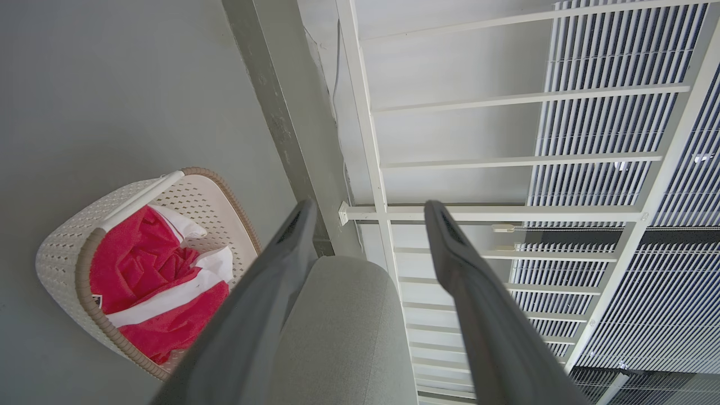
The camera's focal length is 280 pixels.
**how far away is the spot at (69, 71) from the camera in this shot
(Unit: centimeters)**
I'd say 34 centimeters.

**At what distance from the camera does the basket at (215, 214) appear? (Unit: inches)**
18 inches, roughly.

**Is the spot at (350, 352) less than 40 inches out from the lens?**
Yes.

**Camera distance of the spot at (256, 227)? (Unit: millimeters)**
Estimated at 698 millimeters.

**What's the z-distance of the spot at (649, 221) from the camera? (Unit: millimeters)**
It's 793 millimeters away.

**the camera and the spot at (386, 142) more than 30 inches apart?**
Yes.

